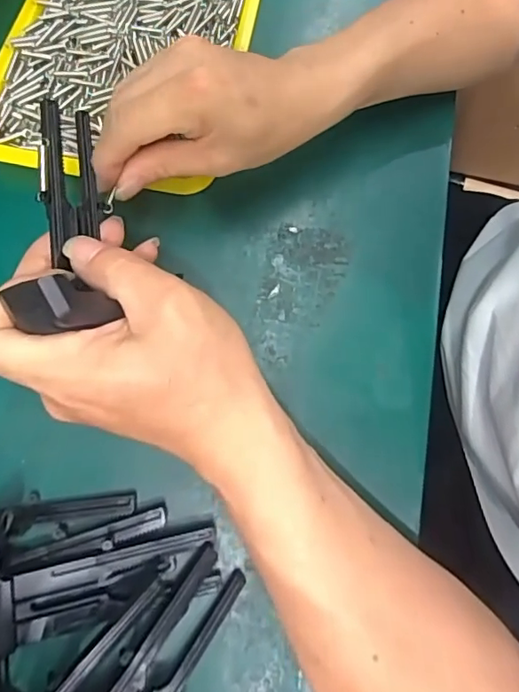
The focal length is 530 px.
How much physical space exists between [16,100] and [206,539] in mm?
295

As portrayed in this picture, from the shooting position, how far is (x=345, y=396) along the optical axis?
34.4 cm

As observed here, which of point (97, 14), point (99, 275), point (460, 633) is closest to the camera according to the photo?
point (99, 275)

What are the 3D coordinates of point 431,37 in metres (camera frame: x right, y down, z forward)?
(0.114, -0.198, 0.295)

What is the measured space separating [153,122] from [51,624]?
9.86 inches

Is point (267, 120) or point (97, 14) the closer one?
point (267, 120)

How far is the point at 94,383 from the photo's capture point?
0.228 metres

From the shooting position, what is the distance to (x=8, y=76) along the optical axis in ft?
1.088

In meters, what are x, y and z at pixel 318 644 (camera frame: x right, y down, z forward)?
(0.025, 0.109, 0.268)

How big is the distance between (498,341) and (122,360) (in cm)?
29.1

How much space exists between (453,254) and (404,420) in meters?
0.232

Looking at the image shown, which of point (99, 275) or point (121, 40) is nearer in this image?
point (99, 275)

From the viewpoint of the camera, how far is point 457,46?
12.04 inches

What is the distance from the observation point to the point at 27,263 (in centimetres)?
25.9

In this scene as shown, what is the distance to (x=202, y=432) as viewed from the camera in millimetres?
250

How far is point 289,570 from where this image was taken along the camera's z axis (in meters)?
0.256

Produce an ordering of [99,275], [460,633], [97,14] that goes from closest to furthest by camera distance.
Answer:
[99,275] → [460,633] → [97,14]

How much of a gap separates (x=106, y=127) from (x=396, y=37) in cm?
19.0

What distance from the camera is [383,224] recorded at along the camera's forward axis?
35.8 centimetres

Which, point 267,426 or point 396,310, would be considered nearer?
point 267,426

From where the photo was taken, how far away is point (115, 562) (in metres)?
0.321

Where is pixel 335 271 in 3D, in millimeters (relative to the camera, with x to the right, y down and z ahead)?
(51, -54, 353)

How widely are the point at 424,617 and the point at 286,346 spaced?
0.142 meters
